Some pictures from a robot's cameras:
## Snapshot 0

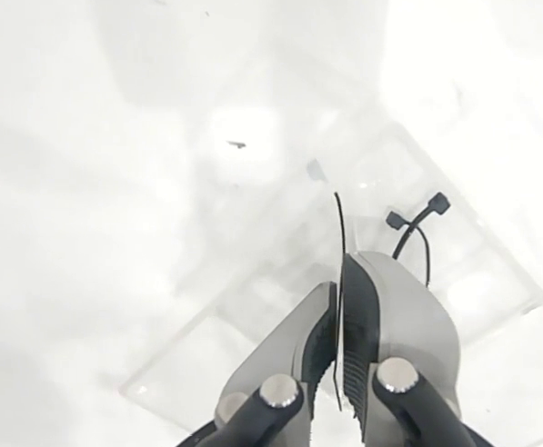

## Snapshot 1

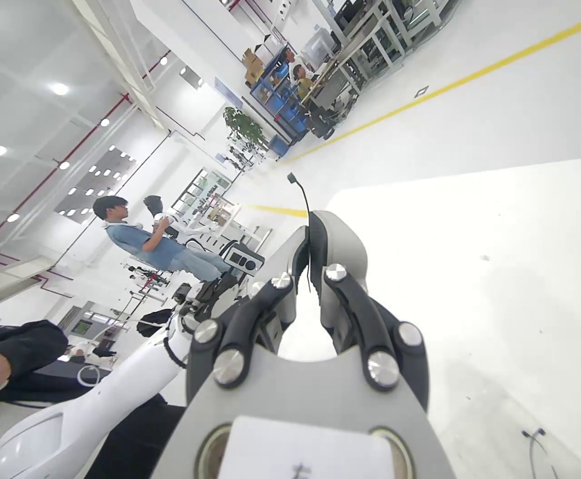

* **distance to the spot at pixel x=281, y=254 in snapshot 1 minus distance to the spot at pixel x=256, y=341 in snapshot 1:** 3.0 cm
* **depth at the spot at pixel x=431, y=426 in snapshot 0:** 6.3 cm
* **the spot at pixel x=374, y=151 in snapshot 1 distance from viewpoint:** 216.2 cm
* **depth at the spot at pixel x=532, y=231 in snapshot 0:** 11.1 cm
